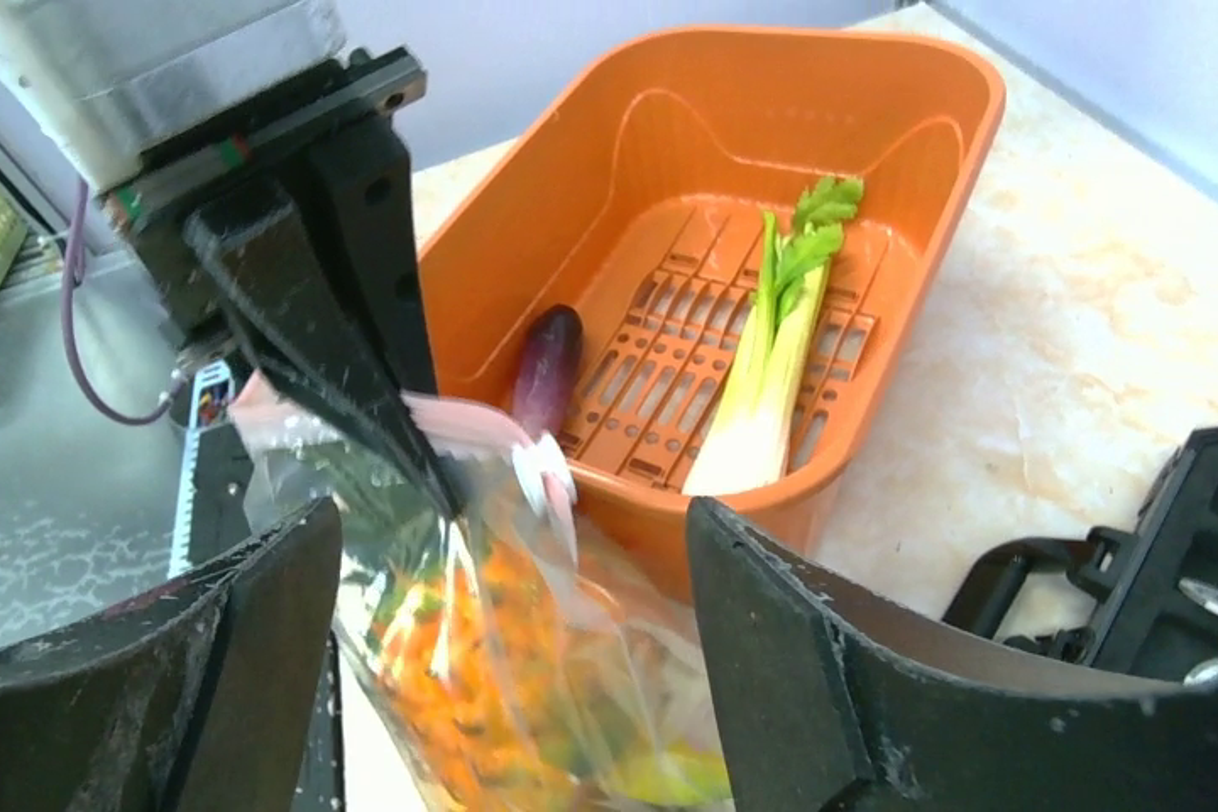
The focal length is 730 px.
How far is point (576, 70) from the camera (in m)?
0.843
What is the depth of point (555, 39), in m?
0.810
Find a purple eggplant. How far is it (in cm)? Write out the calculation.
Pixel: (545, 384)
Endpoints: (521, 365), (575, 376)
Apparent size = √((575 - 521)² + (376 - 365)²) = 55 px
Physical size ≈ 4.0 cm
Distance from the camera = focal length · physical size / apparent size = 730 · 4.0 / 55 = 53.1 cm
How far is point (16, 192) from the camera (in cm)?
81.0
